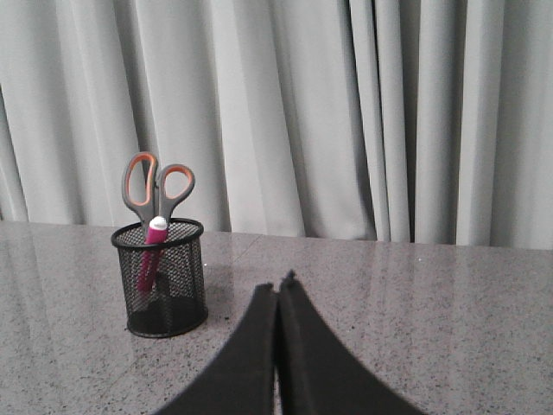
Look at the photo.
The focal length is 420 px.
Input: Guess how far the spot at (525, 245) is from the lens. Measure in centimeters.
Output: approx. 63.0 centimeters
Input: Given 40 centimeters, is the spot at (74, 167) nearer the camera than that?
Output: no
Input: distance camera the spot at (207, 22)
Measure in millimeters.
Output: approx. 671 millimeters
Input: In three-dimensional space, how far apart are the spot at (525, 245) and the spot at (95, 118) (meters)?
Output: approx. 0.713 meters
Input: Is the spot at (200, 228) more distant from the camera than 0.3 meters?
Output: yes
